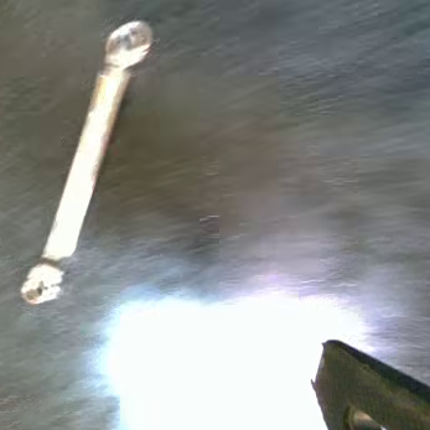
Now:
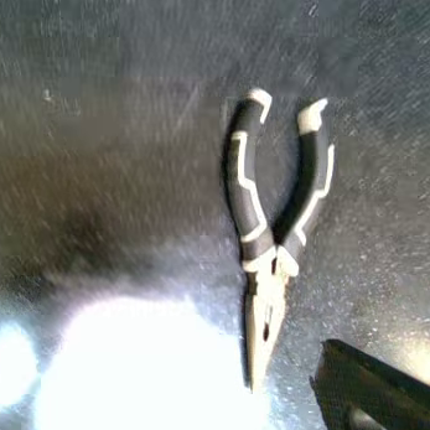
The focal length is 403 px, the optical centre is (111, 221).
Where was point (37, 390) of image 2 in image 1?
out of view
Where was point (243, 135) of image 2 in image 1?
out of view
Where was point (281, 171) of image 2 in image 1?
out of view
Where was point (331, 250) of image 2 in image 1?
out of view
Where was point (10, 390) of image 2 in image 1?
out of view
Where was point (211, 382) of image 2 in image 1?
out of view
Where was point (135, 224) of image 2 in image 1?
out of view
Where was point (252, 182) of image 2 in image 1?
out of view
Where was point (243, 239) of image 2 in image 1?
out of view
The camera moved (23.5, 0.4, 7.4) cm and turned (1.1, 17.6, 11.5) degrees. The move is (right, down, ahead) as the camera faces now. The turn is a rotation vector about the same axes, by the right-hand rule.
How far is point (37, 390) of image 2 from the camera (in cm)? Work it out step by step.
Match in image 1: out of view, so can't triangulate
Depth by eye ≈ 21.4 cm
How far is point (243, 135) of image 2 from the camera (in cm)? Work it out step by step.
Match in image 1: out of view, so can't triangulate
Depth by eye ≈ 21.9 cm
